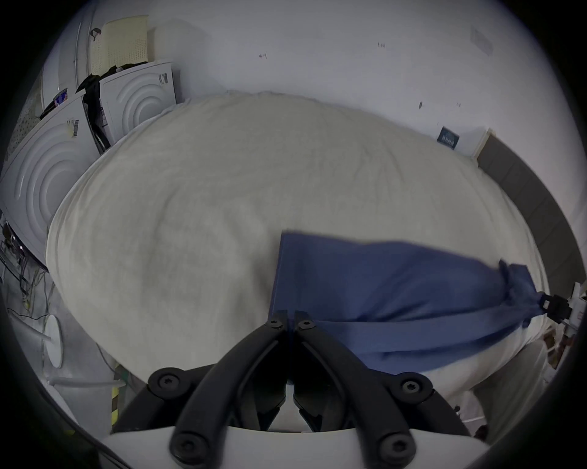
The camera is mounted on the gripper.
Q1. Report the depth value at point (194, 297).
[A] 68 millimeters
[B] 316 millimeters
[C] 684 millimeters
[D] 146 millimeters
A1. D

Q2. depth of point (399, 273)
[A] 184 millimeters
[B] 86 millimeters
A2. A

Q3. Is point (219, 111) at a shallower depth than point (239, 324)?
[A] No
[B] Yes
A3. A

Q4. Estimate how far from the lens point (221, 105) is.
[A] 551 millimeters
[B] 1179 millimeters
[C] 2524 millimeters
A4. A

